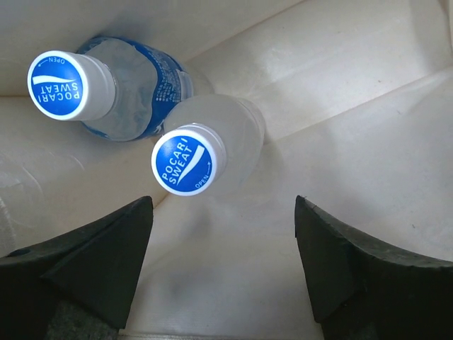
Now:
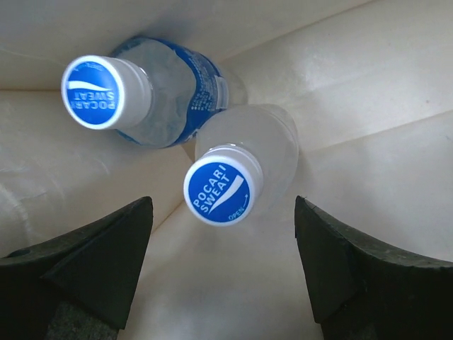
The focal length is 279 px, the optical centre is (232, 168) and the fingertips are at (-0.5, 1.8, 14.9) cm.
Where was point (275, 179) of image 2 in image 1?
[240, 155]
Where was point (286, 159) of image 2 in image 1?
[248, 136]
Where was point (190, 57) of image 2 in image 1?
[150, 51]
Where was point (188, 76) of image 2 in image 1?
[149, 68]
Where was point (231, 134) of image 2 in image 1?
[193, 116]
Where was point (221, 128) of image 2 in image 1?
[183, 112]
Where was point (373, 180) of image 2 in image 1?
[337, 159]
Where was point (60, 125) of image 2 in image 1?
[30, 125]
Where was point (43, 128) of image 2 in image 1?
[13, 127]
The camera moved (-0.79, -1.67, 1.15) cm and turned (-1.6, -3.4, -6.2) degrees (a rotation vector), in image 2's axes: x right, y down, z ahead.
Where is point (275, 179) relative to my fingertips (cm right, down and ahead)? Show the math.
Match in image 1: (240, 155)
Lens distortion: small
With the camera's turn undone = (240, 155) rotated by (1.6, 3.4, 6.2) degrees = (258, 149)
Parallax in y = 149 - 179 = -30 px
Pixels from centre = 149 - 168 = -19 px
Depth = (focal length · move down - pixels from centre · move ahead) / parallax = (279 · (-1.67) - (-19) · 1.15) / (-30) = (-465.93 - (-21.85)) / (-30) = -444.08 / (-30) = 14.8 cm
Right of the camera = (x - centre x) · depth / focal length = (275 - 232) · 14.8 / 279 = 2.3 cm
Down from the camera = (y - centre y) · depth / focal length = (179 - 168) · 14.8 / 279 = 0.6 cm
Offset = (right, down, depth) - fingertips = (2.3, 0.6, 14.8) - (-0.5, 1.8, 14.9) = (2.8, -1.2, -0.1) cm
If I closed now, would that point be between the fingertips? maybe
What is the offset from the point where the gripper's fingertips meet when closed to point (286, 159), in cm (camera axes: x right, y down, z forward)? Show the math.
Match in image 1: (248, 136)
Lens distortion: small
With the camera's turn undone = (248, 136) rotated by (1.6, 3.4, 6.2) degrees = (269, 131)
Parallax in y = 131 - 159 = -28 px
Pixels from centre = 131 - 168 = -37 px
Depth = (focal length · move down - pixels from centre · move ahead) / parallax = (279 · (-1.67) - (-37) · 1.15) / (-28) = (-465.93 - (-42.55)) / (-28) = -423.38 / (-28) = 15.1 cm
Right of the camera = (x - centre x) · depth / focal length = (286 - 232) · 15.1 / 279 = 2.9 cm
Down from the camera = (y - centre y) · depth / focal length = (159 - 168) · 15.1 / 279 = -0.5 cm
Offset = (right, down, depth) - fingertips = (2.9, -0.5, 15.1) - (-0.5, 1.8, 14.9) = (3.4, -2.3, 0.2) cm
If I closed now, would that point be between the fingertips? no
